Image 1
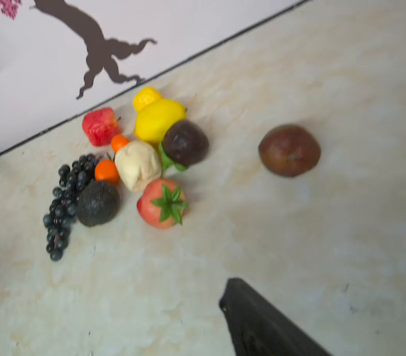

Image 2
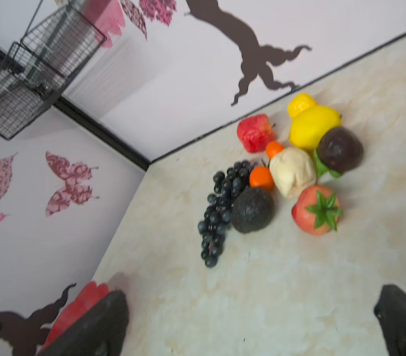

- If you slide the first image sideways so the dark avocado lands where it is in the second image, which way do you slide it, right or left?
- Right.
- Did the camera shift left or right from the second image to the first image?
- Right.
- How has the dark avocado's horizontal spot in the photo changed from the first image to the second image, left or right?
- Right.
